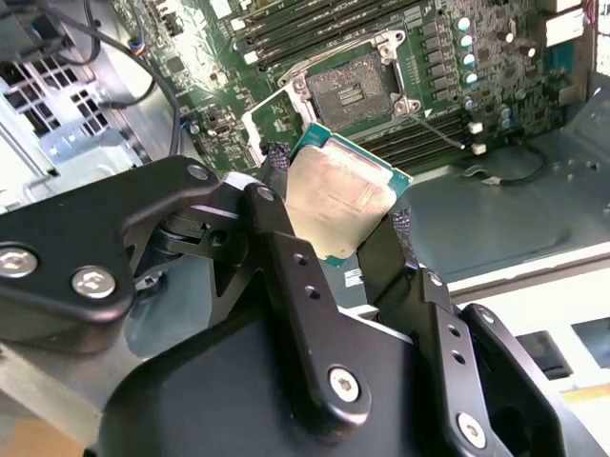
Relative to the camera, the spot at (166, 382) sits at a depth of 5.5 cm.
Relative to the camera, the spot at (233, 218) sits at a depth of 10.3 cm.
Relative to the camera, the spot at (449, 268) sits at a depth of 24.6 cm.
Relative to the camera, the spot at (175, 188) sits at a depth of 9.2 cm.
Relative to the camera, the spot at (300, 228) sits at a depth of 15.2 cm.
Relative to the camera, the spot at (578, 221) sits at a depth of 23.1 cm.
